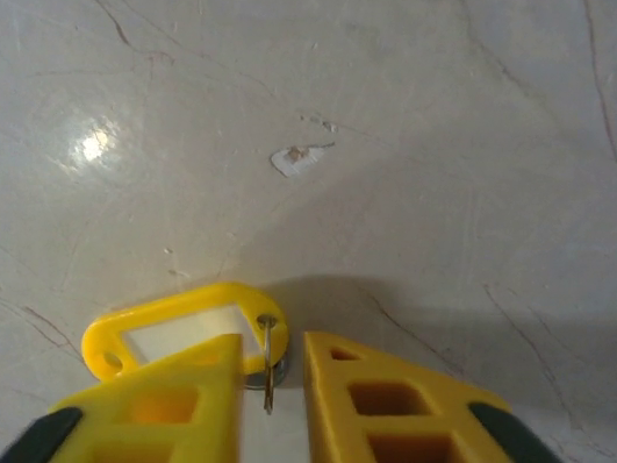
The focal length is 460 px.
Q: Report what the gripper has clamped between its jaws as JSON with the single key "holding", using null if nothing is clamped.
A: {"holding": null}
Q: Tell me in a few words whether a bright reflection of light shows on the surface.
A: Yes, at the upper left.
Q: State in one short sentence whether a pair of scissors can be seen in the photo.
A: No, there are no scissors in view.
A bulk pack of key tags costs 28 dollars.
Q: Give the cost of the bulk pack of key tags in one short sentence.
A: The bulk pack costs 28 dollars.
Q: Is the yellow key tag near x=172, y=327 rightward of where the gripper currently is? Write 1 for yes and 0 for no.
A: 0
